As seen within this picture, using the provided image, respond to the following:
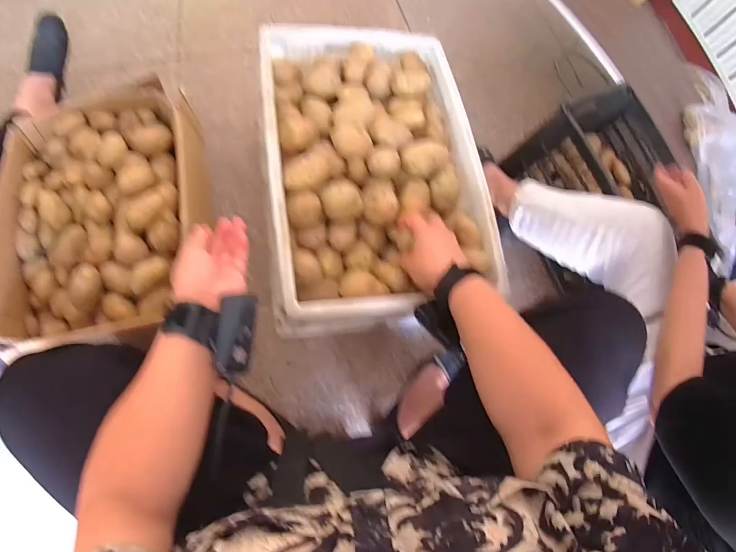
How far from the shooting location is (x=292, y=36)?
0.635 meters

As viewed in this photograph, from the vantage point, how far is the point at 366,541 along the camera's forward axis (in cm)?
22.3

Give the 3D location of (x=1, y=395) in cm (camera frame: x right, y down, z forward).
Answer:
(-35.8, 11.6, 29.1)

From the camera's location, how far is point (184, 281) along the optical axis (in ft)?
1.325

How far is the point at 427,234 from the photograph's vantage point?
1.697 ft

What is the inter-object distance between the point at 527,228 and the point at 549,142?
201 mm

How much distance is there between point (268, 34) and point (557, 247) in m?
0.597

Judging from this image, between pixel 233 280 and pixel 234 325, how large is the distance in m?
0.099

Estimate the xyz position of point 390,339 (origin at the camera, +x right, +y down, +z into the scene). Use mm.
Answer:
(44, 117, 793)

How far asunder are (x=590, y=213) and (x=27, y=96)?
1051 mm

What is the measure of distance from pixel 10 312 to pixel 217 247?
1.291 feet

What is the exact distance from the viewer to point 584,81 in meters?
1.175

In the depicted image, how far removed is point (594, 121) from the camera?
96.7 cm

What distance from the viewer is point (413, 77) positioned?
2.145 feet

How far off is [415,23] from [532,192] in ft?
2.207

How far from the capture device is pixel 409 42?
0.669 metres

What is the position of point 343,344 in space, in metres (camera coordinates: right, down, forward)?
(-0.045, 0.127, 0.784)

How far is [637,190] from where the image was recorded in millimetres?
924
